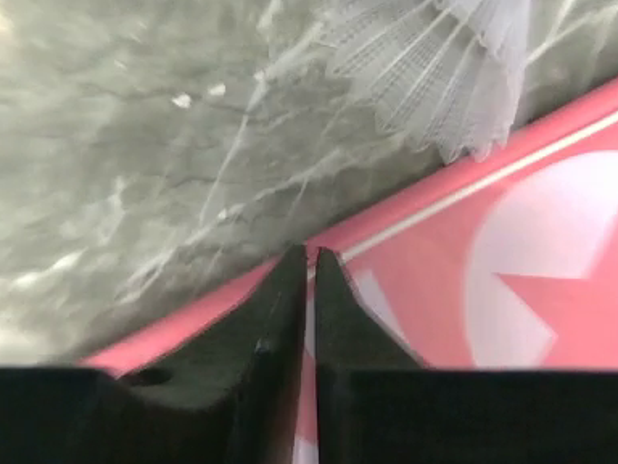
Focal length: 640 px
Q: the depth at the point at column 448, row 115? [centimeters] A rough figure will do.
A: The camera is 20 centimeters from the point at column 448, row 115.
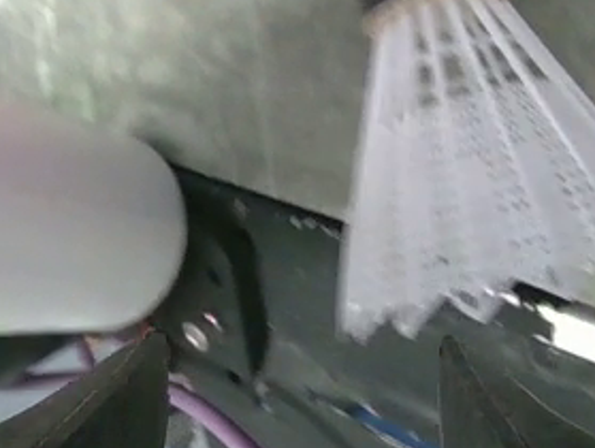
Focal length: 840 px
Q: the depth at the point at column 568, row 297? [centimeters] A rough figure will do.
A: The camera is 18 centimeters from the point at column 568, row 297.
